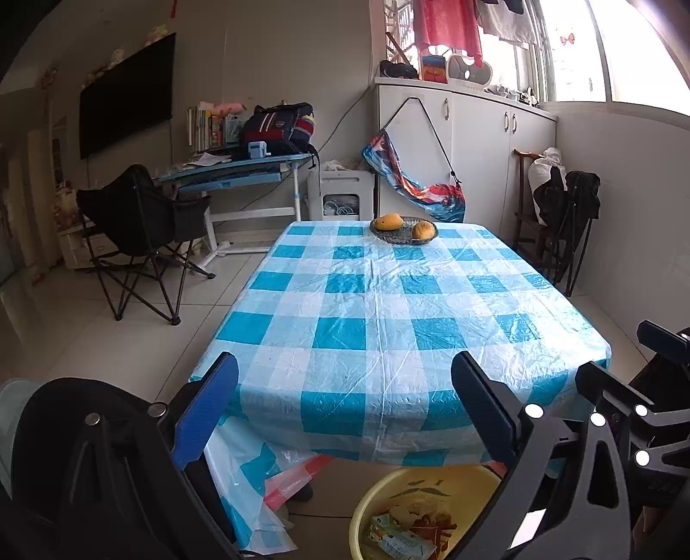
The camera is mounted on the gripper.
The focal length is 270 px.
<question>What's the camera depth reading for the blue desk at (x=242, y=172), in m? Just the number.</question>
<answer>1.137</answer>
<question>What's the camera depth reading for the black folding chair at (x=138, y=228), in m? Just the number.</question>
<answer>0.753</answer>
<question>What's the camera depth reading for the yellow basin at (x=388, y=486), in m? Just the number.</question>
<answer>0.270</answer>
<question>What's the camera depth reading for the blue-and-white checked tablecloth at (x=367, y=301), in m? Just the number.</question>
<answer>0.332</answer>
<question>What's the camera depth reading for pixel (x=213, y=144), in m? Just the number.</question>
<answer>1.289</answer>
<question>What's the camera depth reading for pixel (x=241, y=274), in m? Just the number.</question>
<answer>1.322</answer>
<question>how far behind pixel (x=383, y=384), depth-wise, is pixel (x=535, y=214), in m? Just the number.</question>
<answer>1.031</answer>
